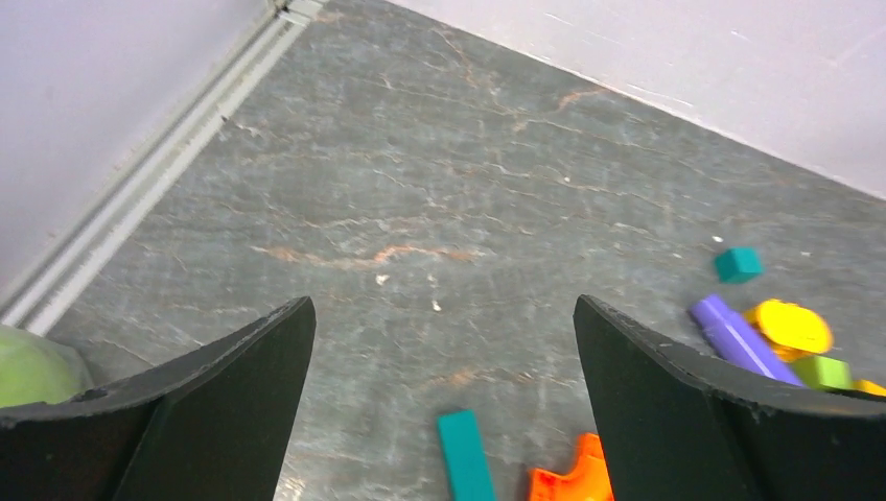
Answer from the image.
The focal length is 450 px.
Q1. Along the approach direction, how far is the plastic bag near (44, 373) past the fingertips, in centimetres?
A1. Approximately 1.9 cm

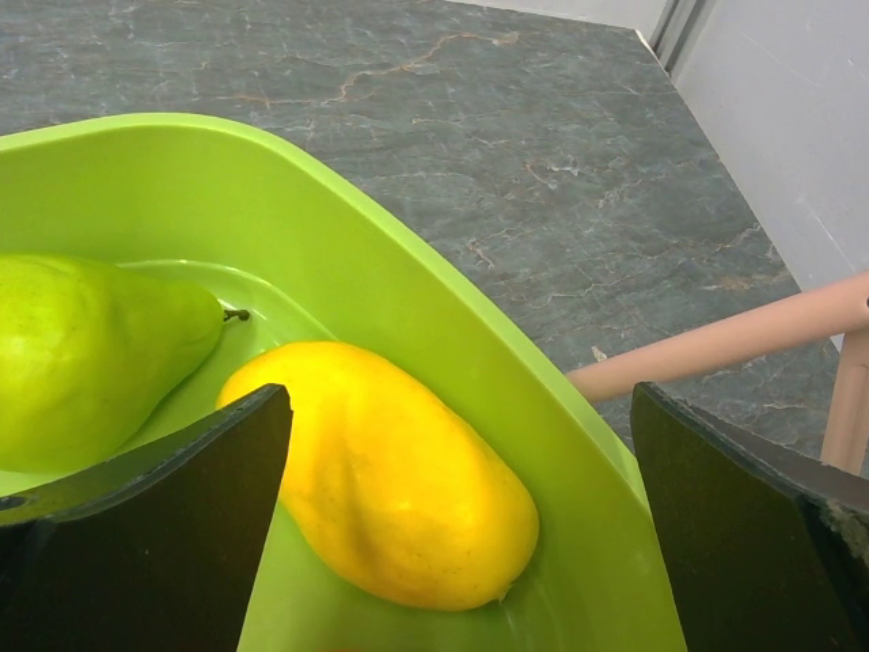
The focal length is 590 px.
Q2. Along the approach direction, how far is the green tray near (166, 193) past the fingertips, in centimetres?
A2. Approximately 10.6 cm

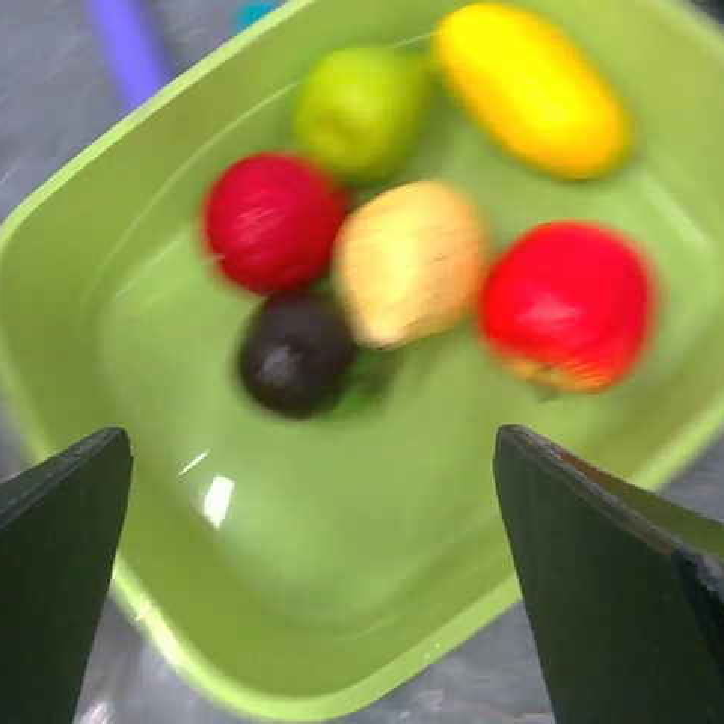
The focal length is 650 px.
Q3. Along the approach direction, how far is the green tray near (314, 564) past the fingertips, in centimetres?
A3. Approximately 4.7 cm

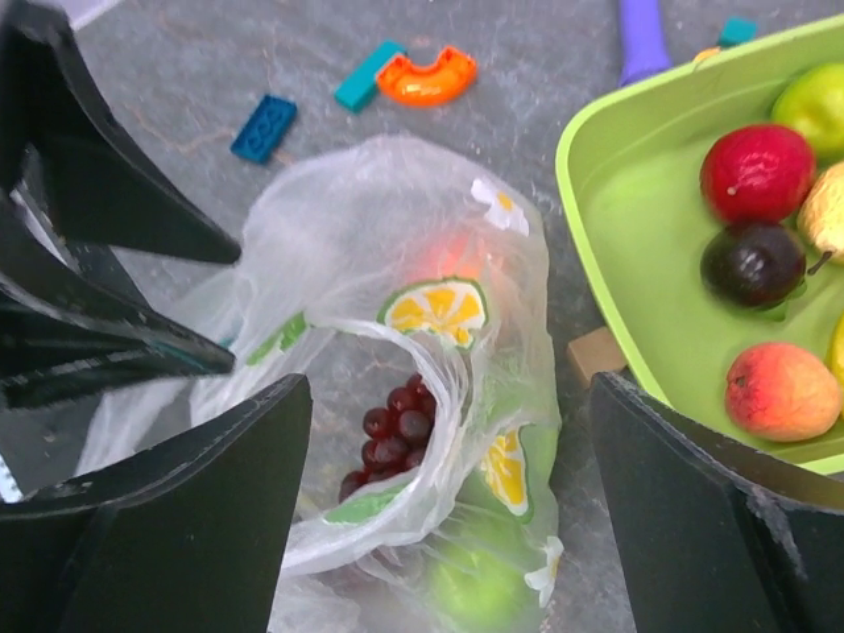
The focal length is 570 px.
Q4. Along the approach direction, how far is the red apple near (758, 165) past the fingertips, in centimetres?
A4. Approximately 23.9 cm

